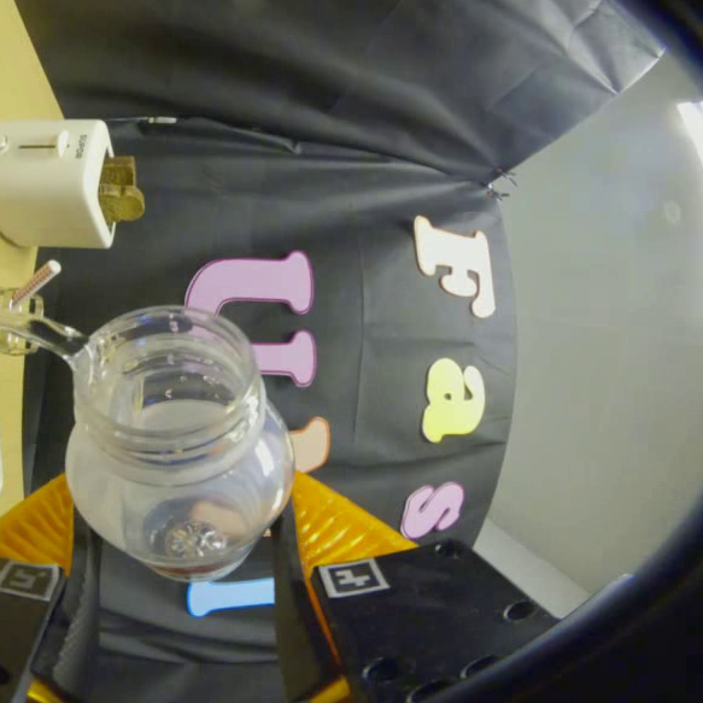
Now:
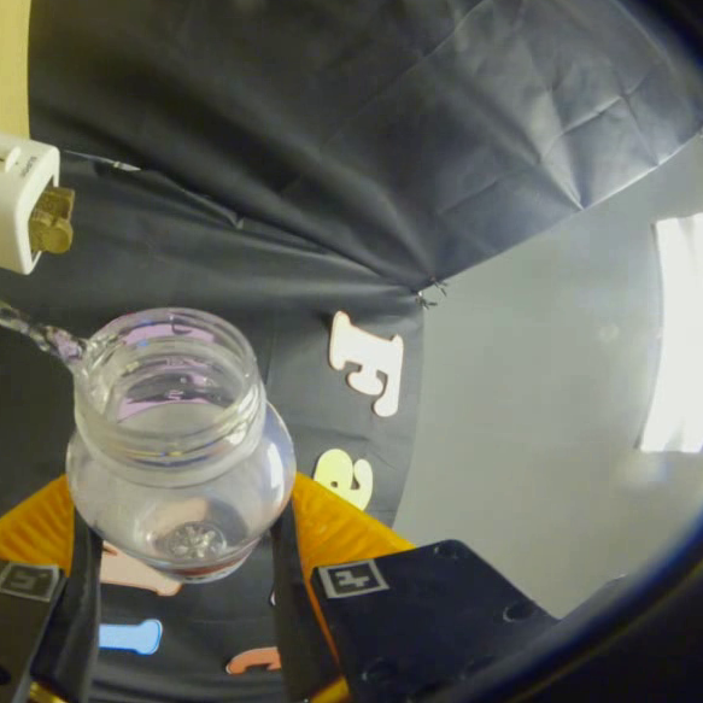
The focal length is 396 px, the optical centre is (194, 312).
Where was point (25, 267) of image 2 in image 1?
[105, 240]
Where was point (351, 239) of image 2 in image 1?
[411, 143]
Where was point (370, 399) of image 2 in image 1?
[467, 301]
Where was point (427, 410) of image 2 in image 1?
[523, 306]
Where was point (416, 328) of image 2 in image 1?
[495, 221]
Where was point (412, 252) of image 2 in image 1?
[473, 147]
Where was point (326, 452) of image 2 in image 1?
[435, 363]
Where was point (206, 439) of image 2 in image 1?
moved
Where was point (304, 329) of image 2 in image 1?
[388, 240]
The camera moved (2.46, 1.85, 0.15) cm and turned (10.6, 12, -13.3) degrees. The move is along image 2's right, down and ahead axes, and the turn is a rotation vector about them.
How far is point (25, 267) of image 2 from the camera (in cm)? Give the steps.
Match in image 1: (105, 240)
Lens distortion: too large to triangulate
Estimated depth ≈ 54.2 cm
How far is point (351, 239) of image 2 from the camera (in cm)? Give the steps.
Match in image 1: (411, 143)
Lens distortion: too large to triangulate
Estimated depth ≈ 105.8 cm
